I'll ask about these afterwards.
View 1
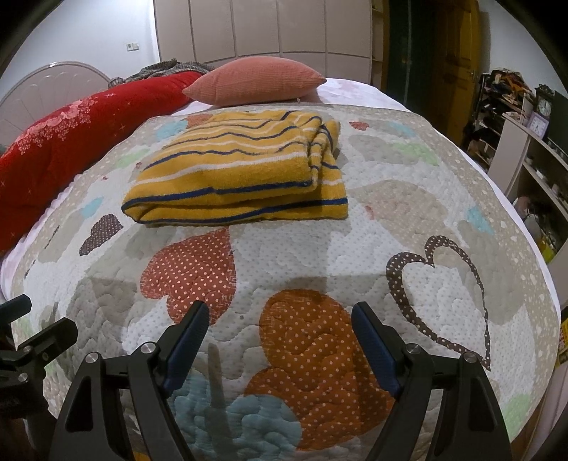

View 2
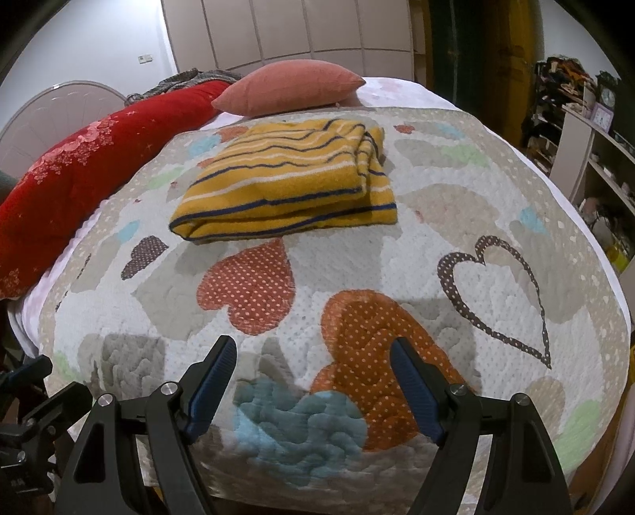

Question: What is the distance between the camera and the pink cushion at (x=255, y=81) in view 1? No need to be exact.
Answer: 0.49 meters.

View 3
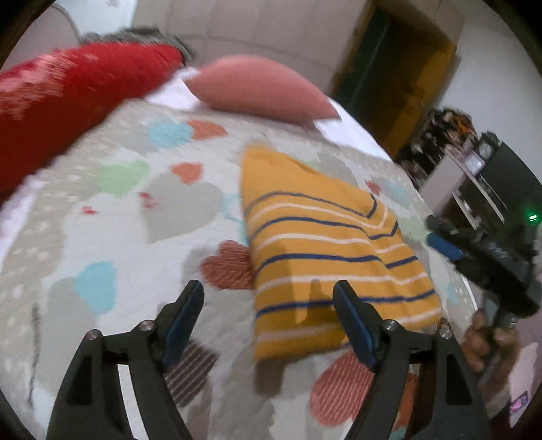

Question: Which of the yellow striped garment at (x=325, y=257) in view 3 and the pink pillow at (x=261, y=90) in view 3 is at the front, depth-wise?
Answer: The yellow striped garment.

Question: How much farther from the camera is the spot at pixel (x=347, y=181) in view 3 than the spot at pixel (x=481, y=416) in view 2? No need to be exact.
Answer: 0.36 meters.

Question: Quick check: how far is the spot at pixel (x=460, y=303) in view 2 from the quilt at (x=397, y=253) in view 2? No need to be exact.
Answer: 0.07 meters.

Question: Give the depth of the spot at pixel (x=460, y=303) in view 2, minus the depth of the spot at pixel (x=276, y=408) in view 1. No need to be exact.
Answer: 0.05 meters.

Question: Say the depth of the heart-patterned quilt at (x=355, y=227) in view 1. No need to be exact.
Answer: 0.19 meters.

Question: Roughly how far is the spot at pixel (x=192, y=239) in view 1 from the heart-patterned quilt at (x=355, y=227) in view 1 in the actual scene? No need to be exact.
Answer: 0.15 meters.

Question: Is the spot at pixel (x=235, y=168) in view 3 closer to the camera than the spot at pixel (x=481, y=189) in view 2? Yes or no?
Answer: No.

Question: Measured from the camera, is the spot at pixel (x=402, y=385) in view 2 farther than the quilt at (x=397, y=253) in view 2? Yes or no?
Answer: No.

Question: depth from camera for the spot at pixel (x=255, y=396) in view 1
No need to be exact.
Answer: 0.11 meters.

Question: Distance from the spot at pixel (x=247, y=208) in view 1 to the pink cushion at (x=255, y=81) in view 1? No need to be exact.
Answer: 0.53 meters.

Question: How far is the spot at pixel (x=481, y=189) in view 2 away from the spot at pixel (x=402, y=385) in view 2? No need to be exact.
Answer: 0.28 meters.

